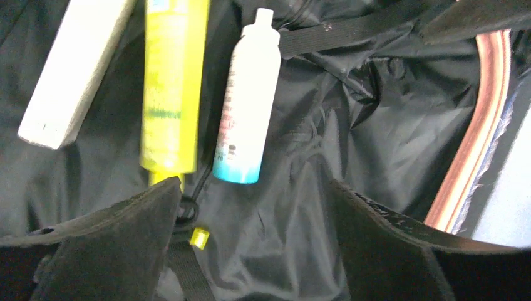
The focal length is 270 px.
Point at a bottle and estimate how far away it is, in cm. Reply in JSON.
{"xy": [255, 61], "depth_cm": 23.6}
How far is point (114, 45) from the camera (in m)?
0.214
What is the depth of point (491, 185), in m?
0.451
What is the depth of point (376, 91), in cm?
30.0
